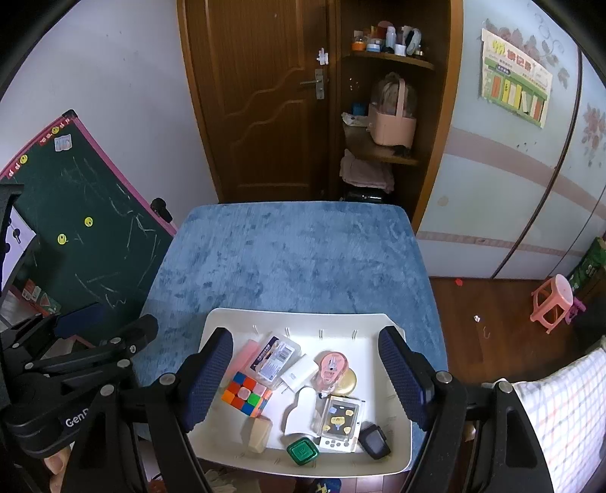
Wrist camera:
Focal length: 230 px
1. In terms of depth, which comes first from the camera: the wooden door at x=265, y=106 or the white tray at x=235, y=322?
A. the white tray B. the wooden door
A. the white tray
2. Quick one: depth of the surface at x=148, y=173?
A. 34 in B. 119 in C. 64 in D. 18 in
A. 34 in
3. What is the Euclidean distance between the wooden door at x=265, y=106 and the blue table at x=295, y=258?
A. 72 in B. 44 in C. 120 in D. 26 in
B. 44 in
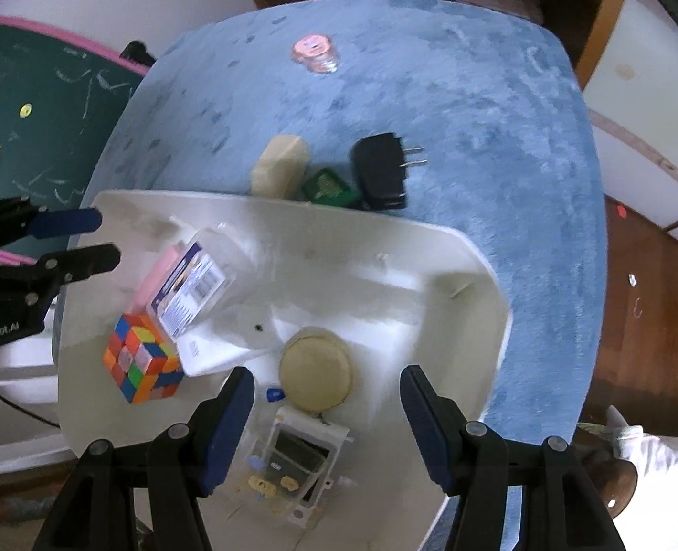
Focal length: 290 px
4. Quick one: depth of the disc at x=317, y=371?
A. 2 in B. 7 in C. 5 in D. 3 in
B. 7 in
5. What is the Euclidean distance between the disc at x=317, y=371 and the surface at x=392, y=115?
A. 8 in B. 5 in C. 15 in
A. 8 in
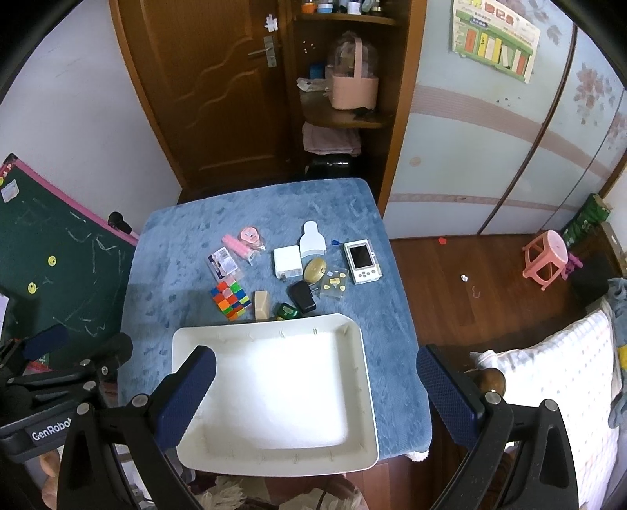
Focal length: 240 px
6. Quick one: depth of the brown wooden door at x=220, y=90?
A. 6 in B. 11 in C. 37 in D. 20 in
C. 37 in
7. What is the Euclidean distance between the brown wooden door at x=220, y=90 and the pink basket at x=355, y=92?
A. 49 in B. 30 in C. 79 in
B. 30 in
